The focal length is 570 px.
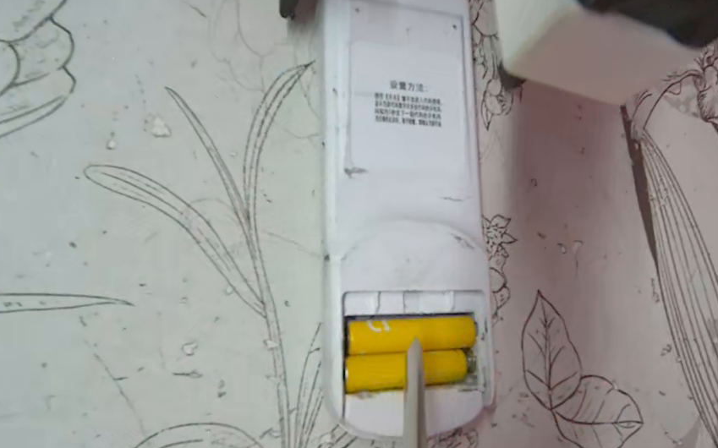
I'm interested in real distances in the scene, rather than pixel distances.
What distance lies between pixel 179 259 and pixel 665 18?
5.71 inches

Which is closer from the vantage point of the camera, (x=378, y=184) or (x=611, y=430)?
(x=378, y=184)

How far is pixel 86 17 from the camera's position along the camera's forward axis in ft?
0.604

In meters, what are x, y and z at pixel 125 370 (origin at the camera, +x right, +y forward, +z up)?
(-0.066, 0.171, -0.039)

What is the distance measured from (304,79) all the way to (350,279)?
7.1 cm

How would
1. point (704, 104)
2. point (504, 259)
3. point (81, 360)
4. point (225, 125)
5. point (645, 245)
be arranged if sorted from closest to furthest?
point (81, 360) < point (225, 125) < point (504, 259) < point (645, 245) < point (704, 104)

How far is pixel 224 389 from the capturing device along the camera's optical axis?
0.178 m

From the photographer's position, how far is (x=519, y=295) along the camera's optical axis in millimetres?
212

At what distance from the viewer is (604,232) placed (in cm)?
22.8

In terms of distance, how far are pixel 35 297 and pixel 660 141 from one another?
24.4 cm

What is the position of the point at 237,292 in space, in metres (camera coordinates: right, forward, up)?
(-0.037, 0.184, -0.020)

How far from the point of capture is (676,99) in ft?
0.829

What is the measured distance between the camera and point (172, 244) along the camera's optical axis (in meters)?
0.181

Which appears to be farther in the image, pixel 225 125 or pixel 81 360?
pixel 225 125

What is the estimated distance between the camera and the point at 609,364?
0.219m

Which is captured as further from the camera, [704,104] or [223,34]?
[704,104]

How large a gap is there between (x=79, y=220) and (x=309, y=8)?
3.98 inches

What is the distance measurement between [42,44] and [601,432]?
8.96 inches

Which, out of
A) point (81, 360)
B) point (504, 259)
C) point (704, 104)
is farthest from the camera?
point (704, 104)

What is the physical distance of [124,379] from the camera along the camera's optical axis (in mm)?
171

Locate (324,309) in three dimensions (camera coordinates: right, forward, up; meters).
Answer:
(-0.010, 0.186, -0.026)

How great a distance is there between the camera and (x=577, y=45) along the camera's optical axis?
92mm

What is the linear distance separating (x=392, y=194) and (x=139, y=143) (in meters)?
0.079
